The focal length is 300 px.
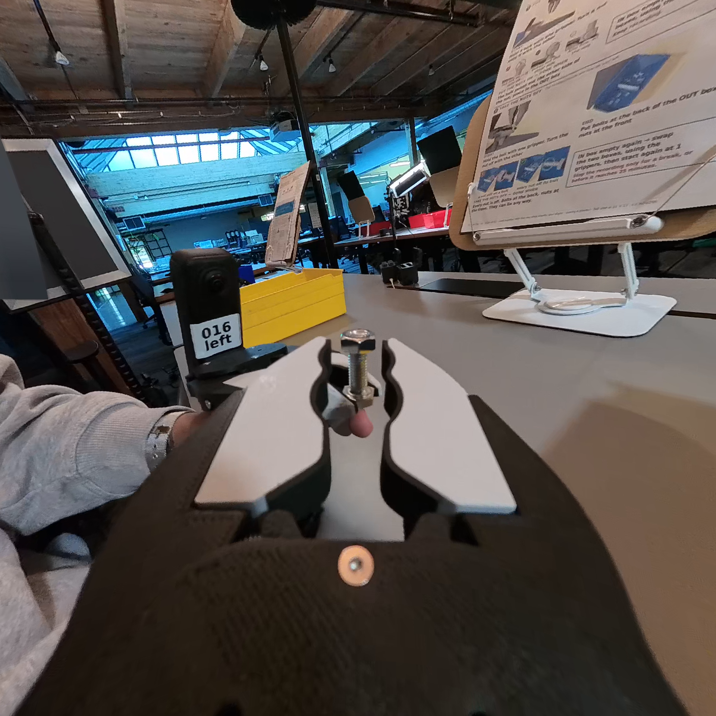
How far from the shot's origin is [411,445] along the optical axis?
0.08 m

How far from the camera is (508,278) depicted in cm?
72.4

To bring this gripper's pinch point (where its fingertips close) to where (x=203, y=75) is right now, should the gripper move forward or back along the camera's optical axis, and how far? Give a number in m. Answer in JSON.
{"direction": "forward", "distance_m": 4.501}

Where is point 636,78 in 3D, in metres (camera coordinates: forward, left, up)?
(0.326, -0.301, 0.303)

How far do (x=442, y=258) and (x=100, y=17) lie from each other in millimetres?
4562

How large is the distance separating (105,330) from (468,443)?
93.6cm

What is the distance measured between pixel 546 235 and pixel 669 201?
111 millimetres

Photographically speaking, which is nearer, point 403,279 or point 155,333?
point 403,279

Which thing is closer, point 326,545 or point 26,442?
point 326,545

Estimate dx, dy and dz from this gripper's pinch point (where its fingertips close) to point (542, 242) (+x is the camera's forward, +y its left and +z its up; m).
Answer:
(0.260, -0.249, 0.149)

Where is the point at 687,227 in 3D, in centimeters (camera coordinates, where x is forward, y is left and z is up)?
(30.2, -33.1, 13.1)

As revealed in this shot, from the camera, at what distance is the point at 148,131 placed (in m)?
4.72

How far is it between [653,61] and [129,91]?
6.23 meters

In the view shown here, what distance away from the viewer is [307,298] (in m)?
0.62

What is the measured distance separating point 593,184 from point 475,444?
0.43 metres

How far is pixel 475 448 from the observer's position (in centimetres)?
7.7

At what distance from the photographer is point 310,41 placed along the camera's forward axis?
425.2 cm

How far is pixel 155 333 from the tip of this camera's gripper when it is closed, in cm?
500.5

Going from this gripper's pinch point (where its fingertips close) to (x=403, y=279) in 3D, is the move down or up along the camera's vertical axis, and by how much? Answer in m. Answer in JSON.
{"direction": "up", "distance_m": 0.216}

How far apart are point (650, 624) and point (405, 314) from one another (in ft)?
1.77

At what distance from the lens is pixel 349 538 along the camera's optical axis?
0.714 ft

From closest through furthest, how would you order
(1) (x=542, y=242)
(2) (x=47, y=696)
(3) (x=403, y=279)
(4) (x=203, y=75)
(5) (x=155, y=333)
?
(2) (x=47, y=696), (1) (x=542, y=242), (3) (x=403, y=279), (5) (x=155, y=333), (4) (x=203, y=75)

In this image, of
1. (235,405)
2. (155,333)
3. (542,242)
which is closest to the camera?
(235,405)

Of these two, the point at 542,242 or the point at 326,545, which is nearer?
the point at 326,545

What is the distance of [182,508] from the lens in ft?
0.20

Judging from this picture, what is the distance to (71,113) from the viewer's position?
4.21 metres

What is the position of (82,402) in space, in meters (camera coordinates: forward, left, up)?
(0.272, 0.250, -0.040)
